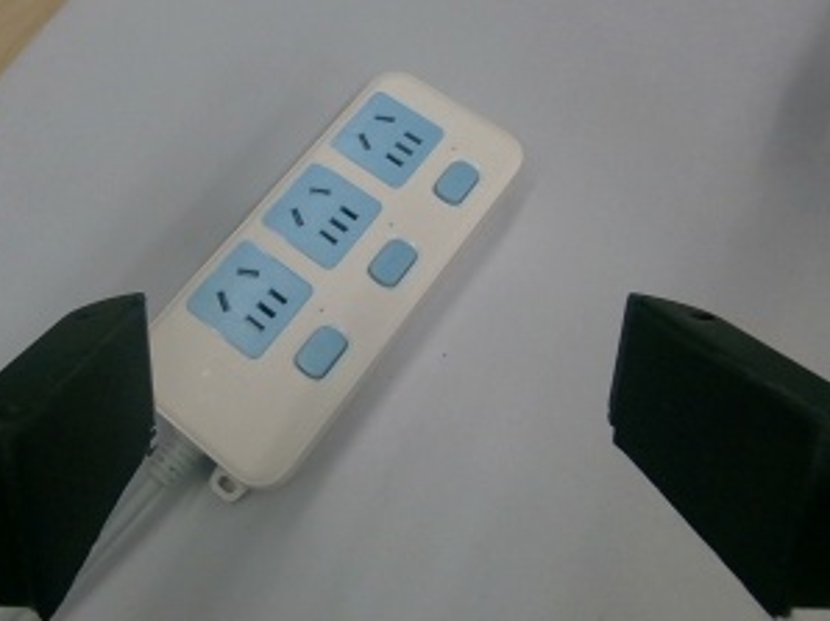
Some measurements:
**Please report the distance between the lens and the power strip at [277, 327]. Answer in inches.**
~8.4 inches

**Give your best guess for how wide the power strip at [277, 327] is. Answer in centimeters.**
~6.9 centimeters

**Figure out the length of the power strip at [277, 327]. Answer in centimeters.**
~16.3 centimeters

